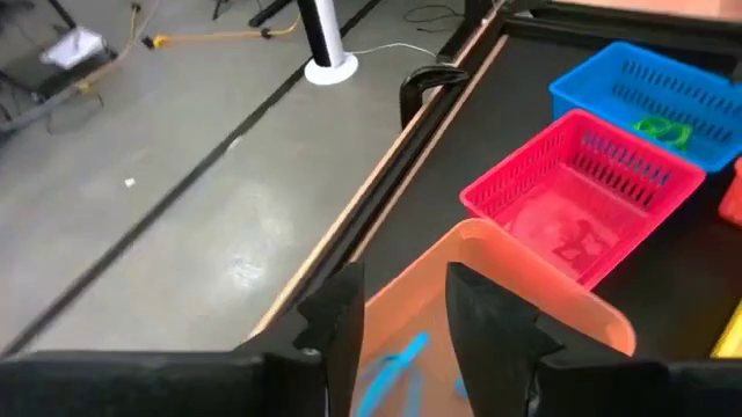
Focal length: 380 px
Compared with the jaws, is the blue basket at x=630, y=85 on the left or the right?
The blue basket at x=630, y=85? right.
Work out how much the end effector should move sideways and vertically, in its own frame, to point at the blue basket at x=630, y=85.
Go 26.3cm right and 4.8cm up.
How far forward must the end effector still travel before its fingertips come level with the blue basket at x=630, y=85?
Estimated 32.5cm.
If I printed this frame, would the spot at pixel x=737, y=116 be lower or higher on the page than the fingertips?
In the frame, the spot at pixel x=737, y=116 appears higher than the fingertips.
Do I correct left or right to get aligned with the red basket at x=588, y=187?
The red basket at x=588, y=187? right.
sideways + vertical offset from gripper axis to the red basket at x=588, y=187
Move 19.0cm right and 4.2cm down.
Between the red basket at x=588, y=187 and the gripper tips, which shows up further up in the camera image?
In the camera image, the red basket at x=588, y=187 appears further up.
